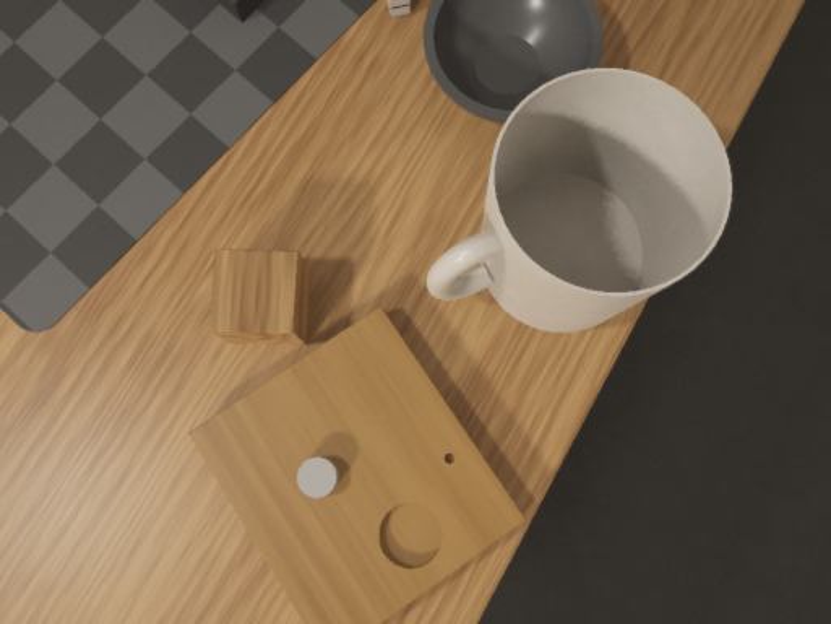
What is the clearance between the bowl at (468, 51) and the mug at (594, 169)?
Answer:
1.7 cm
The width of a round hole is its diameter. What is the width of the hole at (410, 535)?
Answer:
2.7 cm
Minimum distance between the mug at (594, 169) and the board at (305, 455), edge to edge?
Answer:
2.6 cm
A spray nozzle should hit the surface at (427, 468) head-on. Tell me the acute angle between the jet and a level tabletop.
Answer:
90°
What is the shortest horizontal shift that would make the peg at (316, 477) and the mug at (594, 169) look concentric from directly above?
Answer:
14.9 cm
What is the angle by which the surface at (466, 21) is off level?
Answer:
42°
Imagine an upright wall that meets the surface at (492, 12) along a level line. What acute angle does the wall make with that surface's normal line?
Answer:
39°
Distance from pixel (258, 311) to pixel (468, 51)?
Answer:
16.5 cm
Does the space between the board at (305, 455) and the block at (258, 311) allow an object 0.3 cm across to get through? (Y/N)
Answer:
Y
